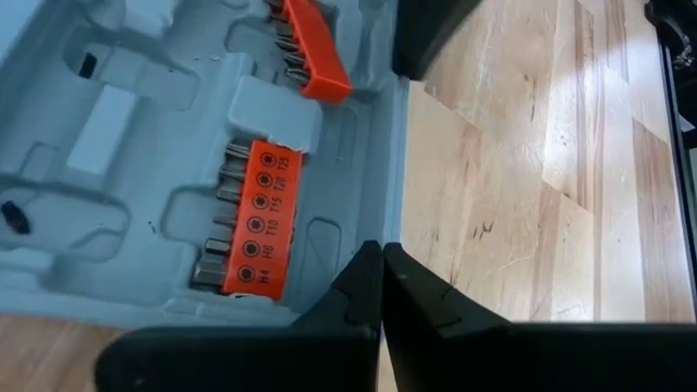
The spot at (x=252, y=113) or the spot at (x=660, y=74): which one is nearer the camera?
A: the spot at (x=660, y=74) B: the spot at (x=252, y=113)
Answer: B
Say the depth of the spot at (x=242, y=233).
A: 0.16 meters B: 0.05 meters C: 0.07 meters D: 0.10 meters
Answer: D
Measure how far the spot at (x=242, y=233) and the spot at (x=146, y=232) are from each other.
A: 0.09 meters B: 0.01 meters C: 0.05 meters D: 0.03 meters
Answer: D
